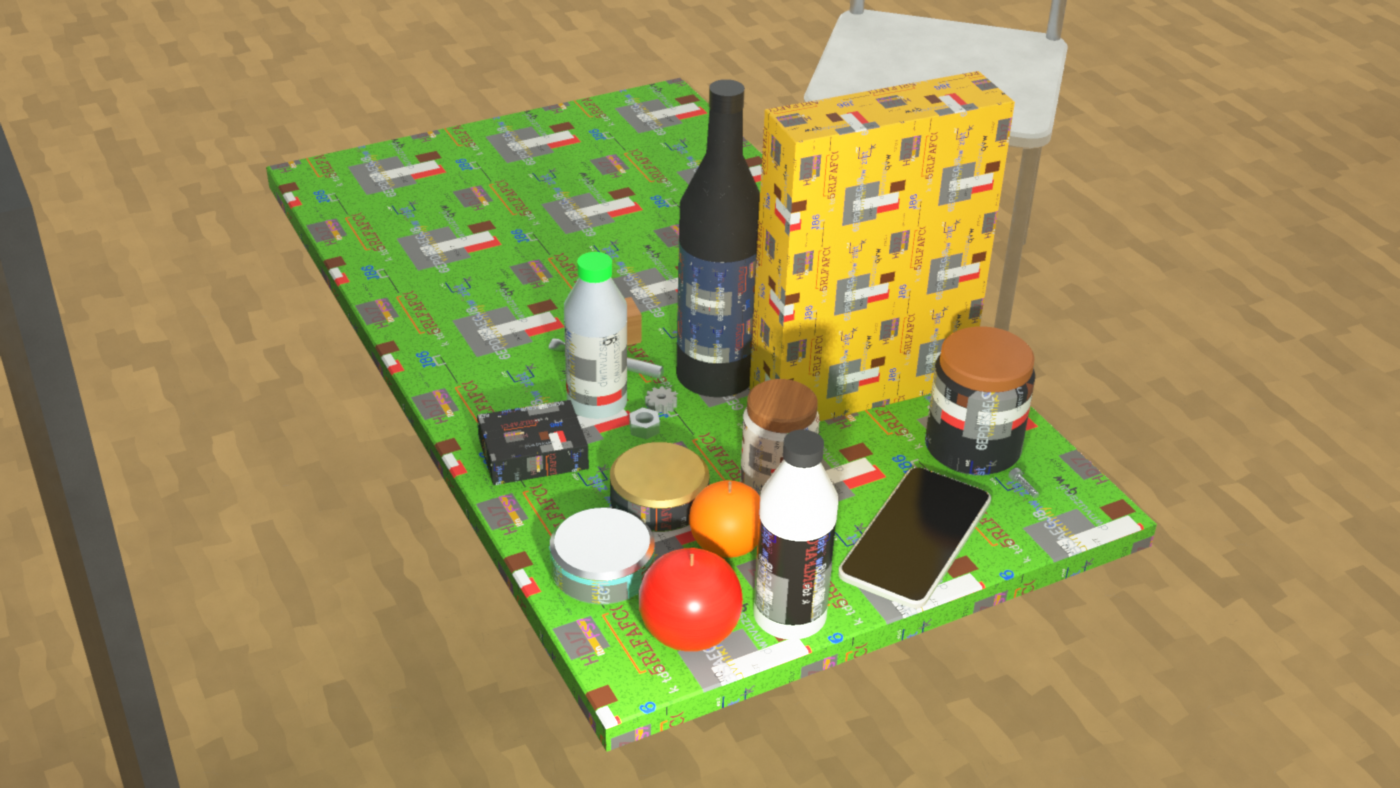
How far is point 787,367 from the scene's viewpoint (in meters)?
1.49

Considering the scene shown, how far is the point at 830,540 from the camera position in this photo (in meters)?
1.28

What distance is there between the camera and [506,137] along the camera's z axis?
194.7 cm

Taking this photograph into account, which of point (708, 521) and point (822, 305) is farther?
point (822, 305)

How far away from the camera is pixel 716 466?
58.64 inches

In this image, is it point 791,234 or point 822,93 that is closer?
point 791,234

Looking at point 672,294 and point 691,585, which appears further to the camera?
point 672,294

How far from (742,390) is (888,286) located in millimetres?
184

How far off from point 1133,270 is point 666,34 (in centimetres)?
141.1

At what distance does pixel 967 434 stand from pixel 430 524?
1.47 m

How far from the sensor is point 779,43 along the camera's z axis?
4.18 m

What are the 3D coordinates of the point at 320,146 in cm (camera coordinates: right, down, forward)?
(-84.1, -54.8, 372.0)

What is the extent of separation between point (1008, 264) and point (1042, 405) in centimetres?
26.4

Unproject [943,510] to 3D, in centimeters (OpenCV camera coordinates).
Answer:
(20.9, 10.0, 143.8)

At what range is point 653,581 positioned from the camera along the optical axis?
1.28 meters

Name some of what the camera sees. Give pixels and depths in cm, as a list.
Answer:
- gear (661, 400): 154.7 cm
- phone (915, 537): 141.0 cm

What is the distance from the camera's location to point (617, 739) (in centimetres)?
126.4

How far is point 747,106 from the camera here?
3.92 meters
